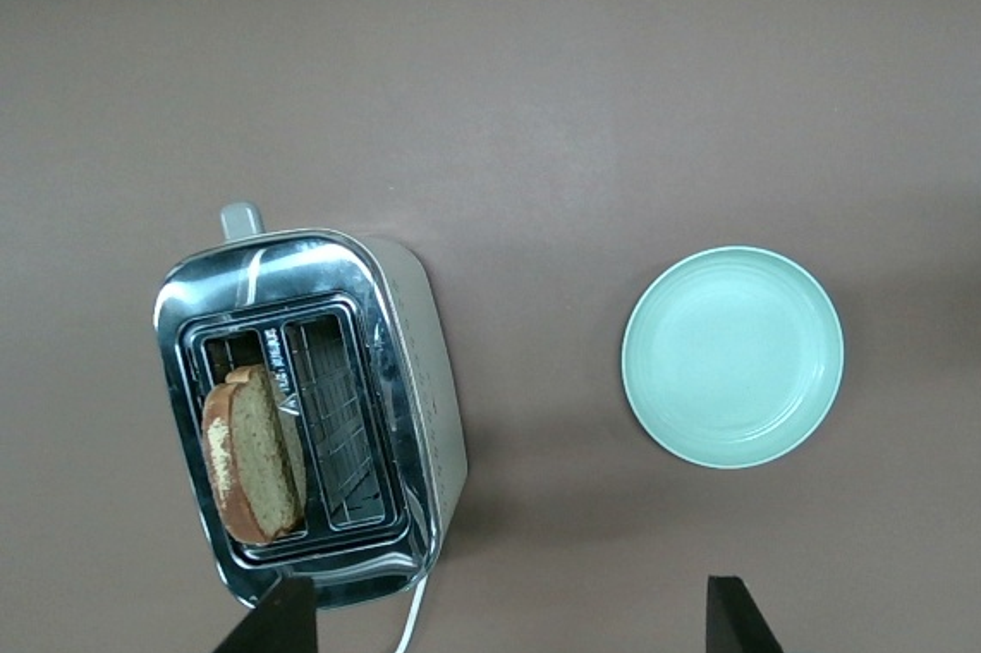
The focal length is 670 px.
**Question:** A stop to keep the toaster from being shoved away by the gripper should go on which side of the toaster, right or left, in the camera's view?
1. left
2. right
**Answer:** 1

**Question:** Were the toaster dragged directly away from the gripper, would it drift left or right in this view?
1. left
2. right
**Answer:** 1

